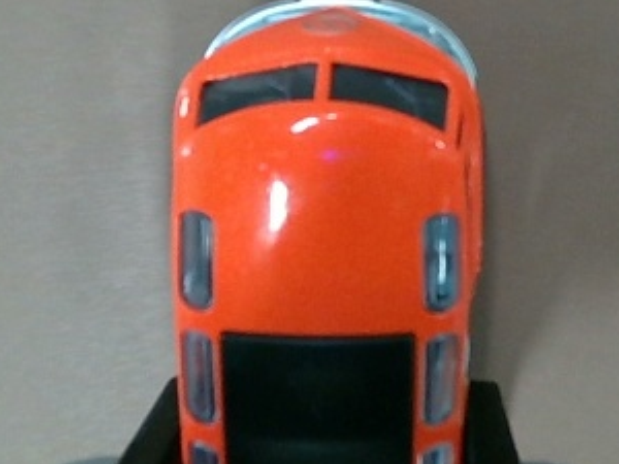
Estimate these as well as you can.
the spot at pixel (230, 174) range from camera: 11.2 cm
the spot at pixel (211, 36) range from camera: 15.9 cm
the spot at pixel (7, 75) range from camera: 16.6 cm
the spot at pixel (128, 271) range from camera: 17.8 cm
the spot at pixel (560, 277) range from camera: 16.8 cm
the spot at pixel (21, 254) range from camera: 17.9 cm
